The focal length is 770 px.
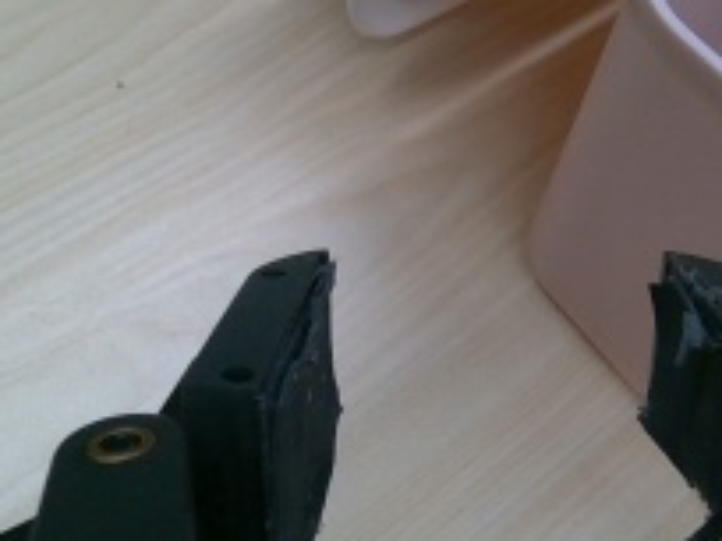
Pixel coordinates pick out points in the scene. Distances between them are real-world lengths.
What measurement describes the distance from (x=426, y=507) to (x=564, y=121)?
0.490ft

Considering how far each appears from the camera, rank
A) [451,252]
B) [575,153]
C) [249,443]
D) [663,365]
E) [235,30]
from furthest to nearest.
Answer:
1. [235,30]
2. [451,252]
3. [575,153]
4. [663,365]
5. [249,443]

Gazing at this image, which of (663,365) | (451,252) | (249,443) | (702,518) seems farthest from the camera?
(451,252)

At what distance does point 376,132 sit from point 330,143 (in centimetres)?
1.7

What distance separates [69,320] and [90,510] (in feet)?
0.64

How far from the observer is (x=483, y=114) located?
282 millimetres

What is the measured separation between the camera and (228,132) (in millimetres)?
276

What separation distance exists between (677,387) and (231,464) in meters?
0.06

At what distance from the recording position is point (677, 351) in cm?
9.2

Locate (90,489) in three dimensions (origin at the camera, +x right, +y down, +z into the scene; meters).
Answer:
(-0.022, 0.018, 0.065)

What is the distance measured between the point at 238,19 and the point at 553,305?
16.1 cm

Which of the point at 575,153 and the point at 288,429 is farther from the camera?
the point at 575,153

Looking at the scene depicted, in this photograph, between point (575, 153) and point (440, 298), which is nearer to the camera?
point (575, 153)

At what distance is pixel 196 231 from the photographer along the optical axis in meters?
0.26

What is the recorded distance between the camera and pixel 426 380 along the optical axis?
9.42 inches

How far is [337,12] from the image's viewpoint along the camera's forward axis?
0.30m

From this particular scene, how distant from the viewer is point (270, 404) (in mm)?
73

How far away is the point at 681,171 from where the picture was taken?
0.16m

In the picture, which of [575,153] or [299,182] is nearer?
[575,153]

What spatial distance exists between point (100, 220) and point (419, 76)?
12.5 cm

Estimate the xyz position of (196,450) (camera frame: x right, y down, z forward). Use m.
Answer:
(-0.015, 0.017, 0.074)

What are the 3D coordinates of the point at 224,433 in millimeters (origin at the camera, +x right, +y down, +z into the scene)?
(-13, 15, 73)

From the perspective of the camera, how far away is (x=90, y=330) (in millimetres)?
244
